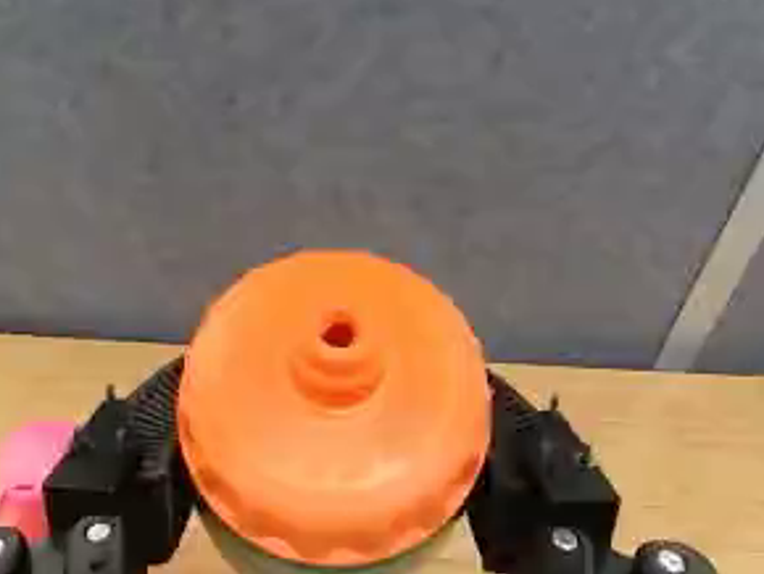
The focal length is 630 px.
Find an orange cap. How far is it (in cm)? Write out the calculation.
Pixel: (333, 401)
Endpoints: (333, 251), (333, 564)
Size in pixels = 564 - 251 = 313 px
Physical size ~ 6.6 cm
Depth = focal length * physical size / size in pixels = 630 * 6.6 / 313 = 13.3 cm
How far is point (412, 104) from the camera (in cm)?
52.2
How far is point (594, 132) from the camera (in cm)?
53.2
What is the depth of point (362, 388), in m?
0.122
